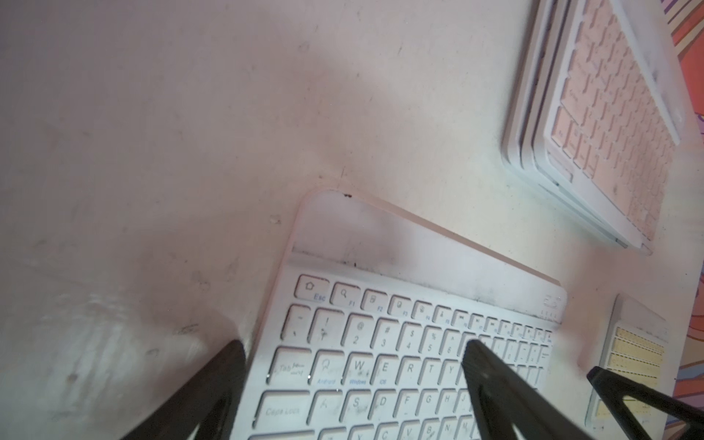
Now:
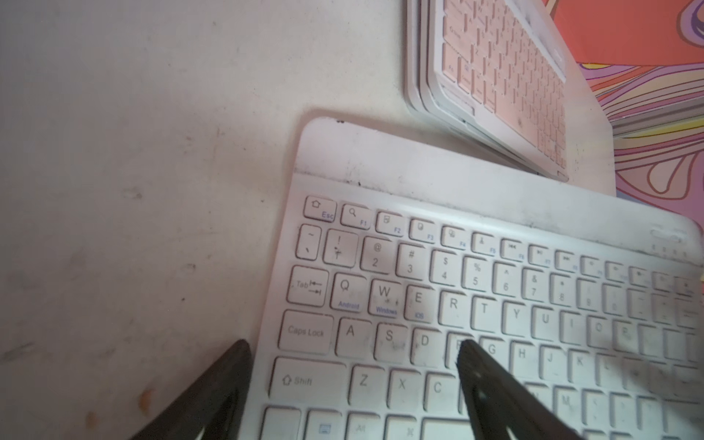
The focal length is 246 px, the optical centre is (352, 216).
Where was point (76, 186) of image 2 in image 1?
[241, 210]
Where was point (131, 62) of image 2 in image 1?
[293, 111]
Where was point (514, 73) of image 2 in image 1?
[623, 136]
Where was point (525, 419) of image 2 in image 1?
on the gripper
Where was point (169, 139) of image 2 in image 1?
[307, 177]
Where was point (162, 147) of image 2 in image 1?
[301, 183]
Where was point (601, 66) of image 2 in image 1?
out of view
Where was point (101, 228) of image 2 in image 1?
[251, 245]
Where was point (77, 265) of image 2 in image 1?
[232, 271]
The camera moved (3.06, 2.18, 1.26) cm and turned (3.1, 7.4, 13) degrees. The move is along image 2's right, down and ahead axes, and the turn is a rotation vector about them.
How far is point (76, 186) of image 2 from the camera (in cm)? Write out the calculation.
In image 1: (241, 210)
Lens distortion: small
With the camera's turn undone = (241, 210) rotated by (-3.1, -7.4, -13) degrees = (203, 254)
Shift in x = 203 − 76 = 127 px
Pixels from centre = 203 − 352 = -149 px
Depth = (focal length × move right − pixels from centre × move ahead) / shift = (246 × 3.06 − (-149) × 1.26) / 127 = (752.76 − (-187.74)) / 127 = 940.5 / 127 = 7.4 cm
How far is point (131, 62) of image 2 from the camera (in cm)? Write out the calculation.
In image 1: (293, 111)
Lens distortion: small, but non-square pixels can throw off triangulation
Depth by eye ≈ 8.1 cm
